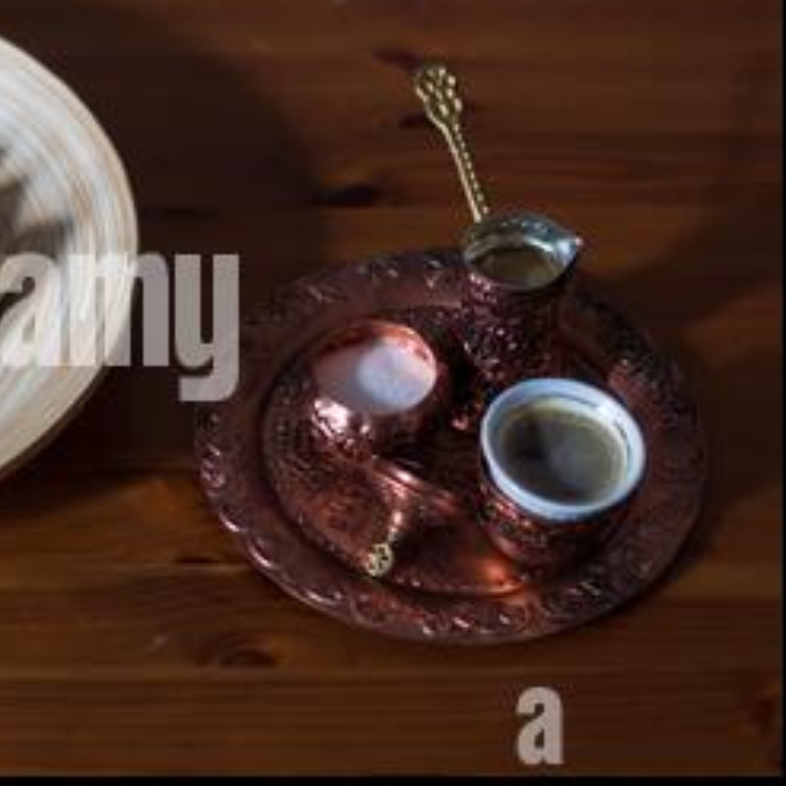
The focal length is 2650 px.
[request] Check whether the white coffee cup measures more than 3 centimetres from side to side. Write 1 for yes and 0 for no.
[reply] 1
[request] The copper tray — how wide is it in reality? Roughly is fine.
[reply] about 20 centimetres
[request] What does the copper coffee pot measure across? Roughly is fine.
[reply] about 4 centimetres
